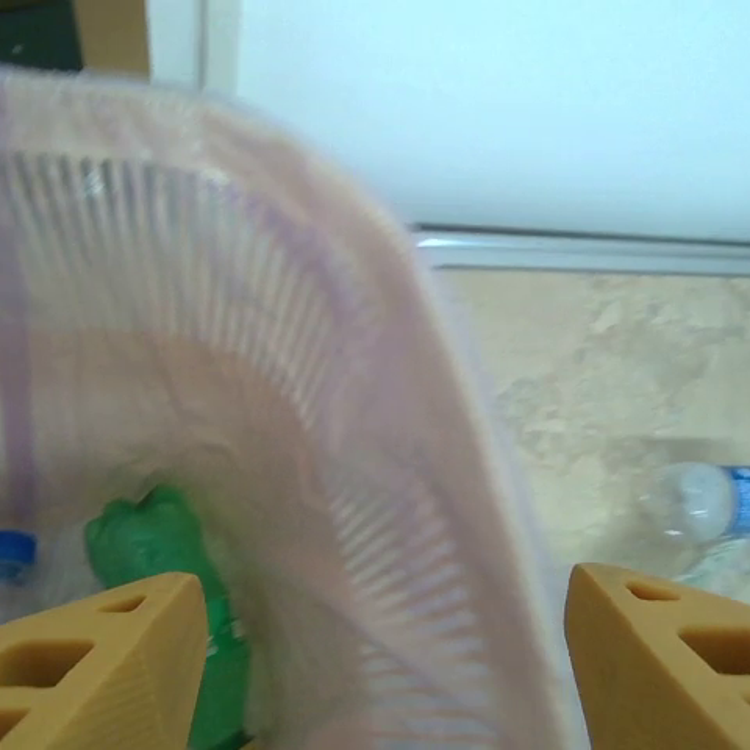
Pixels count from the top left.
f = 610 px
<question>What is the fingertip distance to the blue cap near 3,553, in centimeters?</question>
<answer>32.0</answer>
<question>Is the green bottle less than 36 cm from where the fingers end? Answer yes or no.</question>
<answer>yes</answer>
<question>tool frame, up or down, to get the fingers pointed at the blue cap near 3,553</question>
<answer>down</answer>
